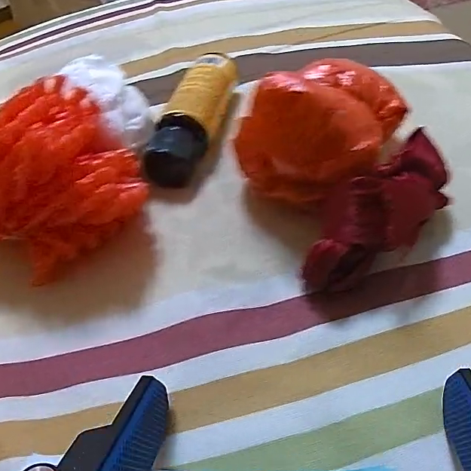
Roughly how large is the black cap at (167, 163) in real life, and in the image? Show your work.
Physical span ≈ 2.3 cm
Endpoints: (156, 184), (186, 128)
Span in the image = √((186 − 156)² + (184 − 128)²) = 64 px
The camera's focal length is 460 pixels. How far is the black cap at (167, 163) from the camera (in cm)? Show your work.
Distance from the camera = focal length × physical span ÷ span in the image = 460 × 2.3 ÷ 64 = 16.5 cm
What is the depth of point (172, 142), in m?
0.158
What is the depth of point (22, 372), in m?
0.120
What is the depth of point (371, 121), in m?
0.133
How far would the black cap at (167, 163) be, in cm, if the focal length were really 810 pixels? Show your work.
Distance from the camera = focal length × physical span ÷ span in the image = 810 × 2.3 ÷ 64 = 29.1 cm
